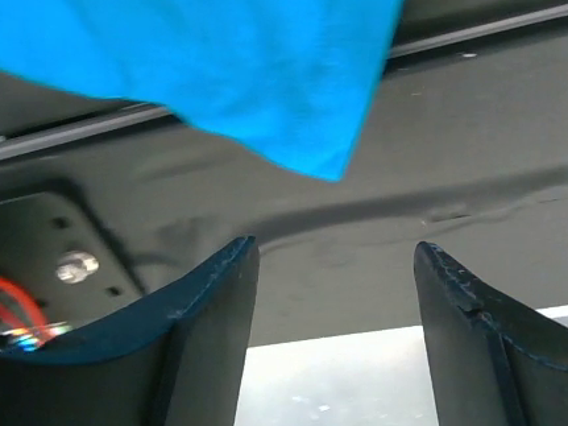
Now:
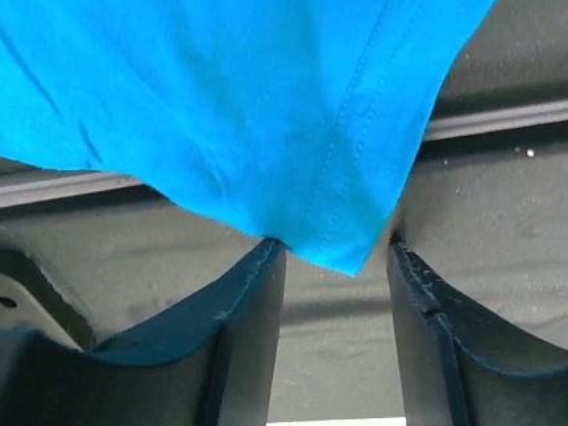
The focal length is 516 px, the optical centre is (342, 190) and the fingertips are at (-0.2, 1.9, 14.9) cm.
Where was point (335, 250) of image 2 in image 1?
[320, 158]
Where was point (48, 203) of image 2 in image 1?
[92, 139]
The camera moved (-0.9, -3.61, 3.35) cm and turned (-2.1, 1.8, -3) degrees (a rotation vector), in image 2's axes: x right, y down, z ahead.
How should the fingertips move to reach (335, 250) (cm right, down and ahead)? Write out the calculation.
Match in image 1: (320, 158)
Lens distortion: small
Corrected for the turn = (320, 158) rotated by (2.1, -1.8, 3) degrees = (306, 137)
Parallax in y = 137 − 250 = -113 px
Pixels from centre = 137 − 190 = -53 px
Depth = (focal length × move down − pixels from centre × move ahead) ÷ parallax = (516 × (-3.61) − (-53) × 3.35) ÷ (-113) = (-1862.76 − (-177.55)) ÷ (-113) = -1685.21 ÷ (-113) = 14.9 cm
Right of the camera = (x − centre x) × depth ÷ focal length = (335 − 342) × 14.9 ÷ 516 = -0.2 cm
Down from the camera = (y − centre y) × depth ÷ focal length = (250 − 190) × 14.9 ÷ 516 = 1.7 cm
From the fingertips = (right, down, depth) − fingertips = (-0.2, 1.7, 14.9) − (-0.2, 1.9, 14.9) = (0.0, -0.2, 0.0) cm
Between the fingers? yes
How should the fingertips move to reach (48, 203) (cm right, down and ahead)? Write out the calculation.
Match in image 1: (92, 139)
Lens distortion: small
Corrected for the turn = (92, 139) rotated by (2.1, -1.8, 3) degrees = (74, 105)
Parallax in y = 105 − 203 = -98 px
Pixels from centre = 105 − 190 = -85 px
Depth = (focal length × move down − pixels from centre × move ahead) ÷ parallax = (516 × (-3.61) − (-85) × 3.35) ÷ (-98) = (-1862.76 − (-284.75)) ÷ (-98) = -1578.01 ÷ (-98) = 16.1 cm
Right of the camera = (x − centre x) × depth ÷ focal length = (48 − 342) × 16.1 ÷ 516 = -9.2 cm
Down from the camera = (y − centre y) × depth ÷ focal length = (203 − 190) × 16.1 ÷ 516 = 0.4 cm
From the fingertips = (right, down, depth) − fingertips = (-9.2, 0.4, 16.1) − (-0.2, 1.9, 14.9) = (-9.0, -1.5, 1.2) cm
Between the fingers? no
